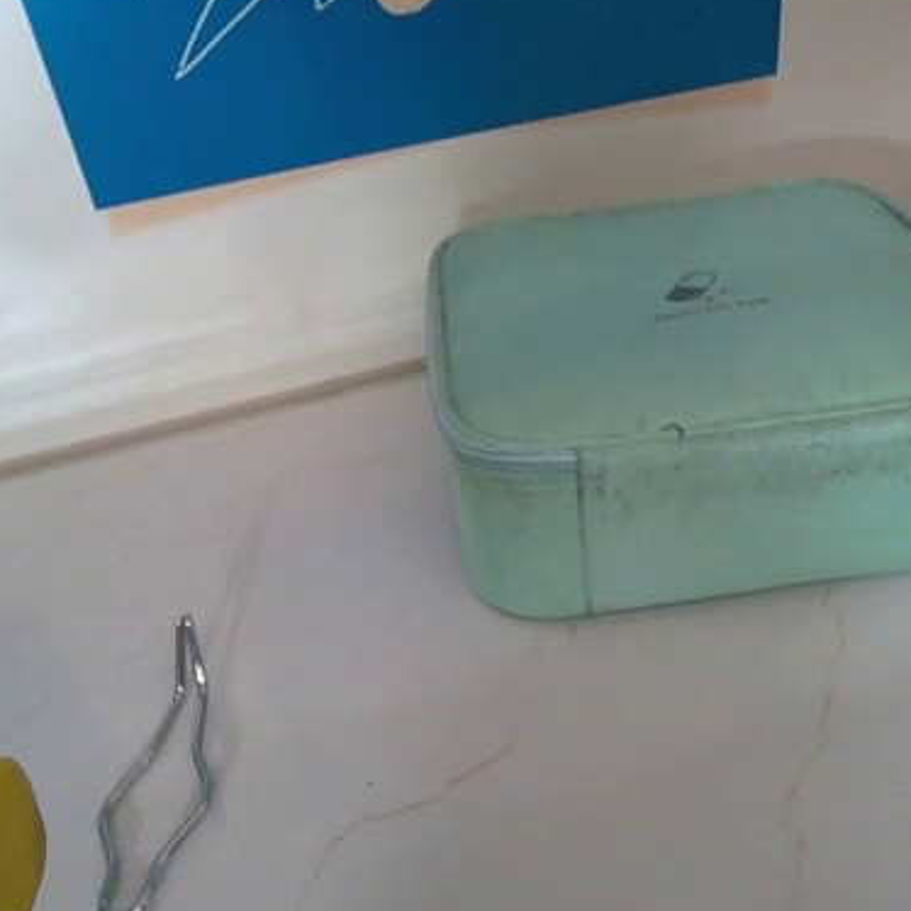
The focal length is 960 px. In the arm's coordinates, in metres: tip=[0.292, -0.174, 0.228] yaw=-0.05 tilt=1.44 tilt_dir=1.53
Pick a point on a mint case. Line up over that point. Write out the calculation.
Mint case: pixel (744, 388)
Going straight down, the gripper lands: below the image
Offset right in the image ~ 0.084 m
Offset up in the image ~ 0.272 m
Image right, in the arm's axes = (cos(yaw), sin(yaw)) = (cos(-0.05), sin(-0.05)) = (0.999, -0.050)
Image up, in the arm's axes = (-sin(yaw), cos(yaw)) = (0.050, 0.999)
Move = offset right * image right + offset up * image up = 0.084 * (0.999, -0.050) + 0.272 * (0.050, 0.999) = (0.098, 0.268) m
Target = tip + move = (0.292, -0.174) + (0.098, 0.268) = (0.390, 0.094) m
Distance to move = sqrt(0.098**2 + 0.268**2) = 0.285 m
Lined up to begin with (within 0.02 m)? 0.285 >= 0.02, so no
